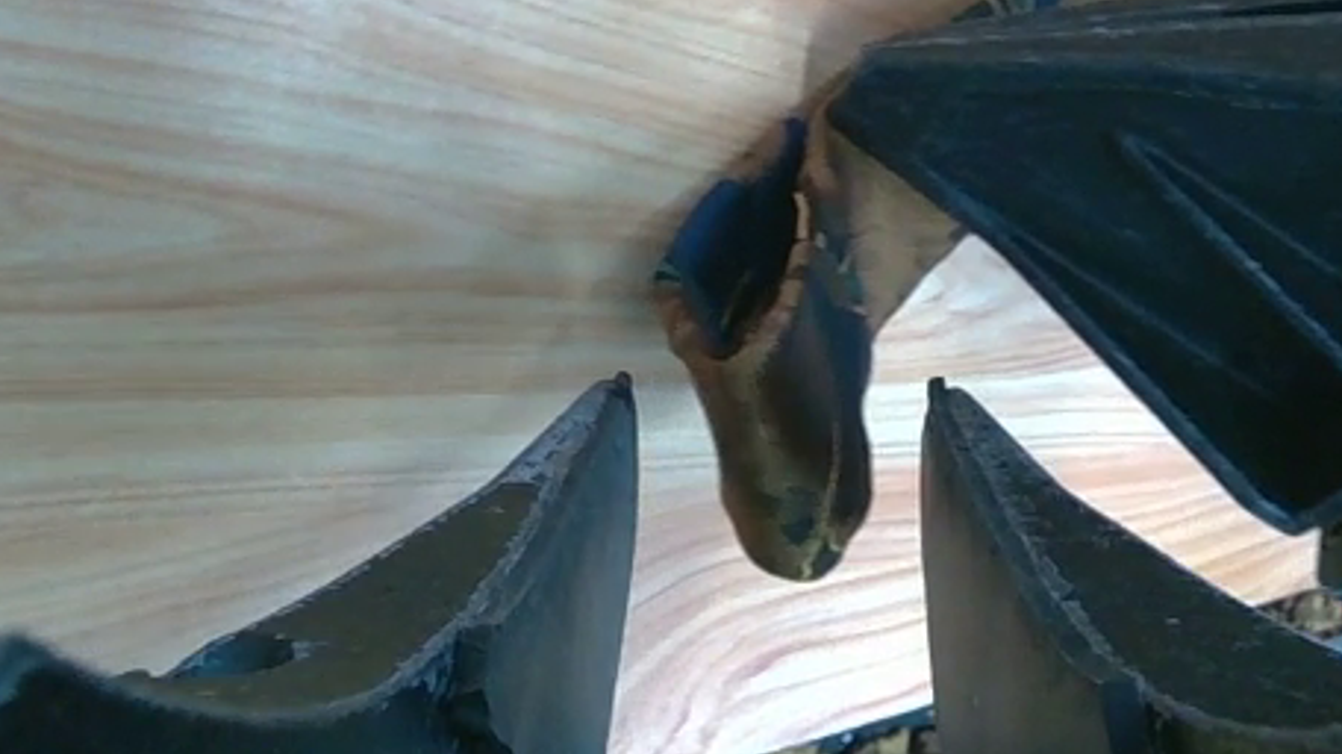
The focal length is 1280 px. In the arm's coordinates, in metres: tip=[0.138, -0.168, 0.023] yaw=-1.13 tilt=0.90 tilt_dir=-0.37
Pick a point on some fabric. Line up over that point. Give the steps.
Fabric: pixel (807, 245)
Going straight down, the gripper lands at: (778, 413)
Gap right in the image ~ 0.011 m
Gap up in the image ~ 0.017 m
Image right, in the arm's axes = (cos(yaw), sin(yaw)) = (cos(-1.13), sin(-1.13)) = (0.427, -0.904)
Image up, in the arm's axes = (-sin(yaw), cos(yaw)) = (0.904, 0.427)
Move = gap right * image right + gap up * image up = 0.011 * (0.427, -0.904) + 0.017 * (0.904, 0.427) = (0.020, -0.003) m
Goal = tip + move = (0.138, -0.168) + (0.020, -0.003) = (0.158, -0.171) m
Length of the move = sqrt(0.020**2 + (-0.003)**2) = 0.02022 m
Lined up before the move (within 0.02 m)? 0.02022 >= 0.02, so no
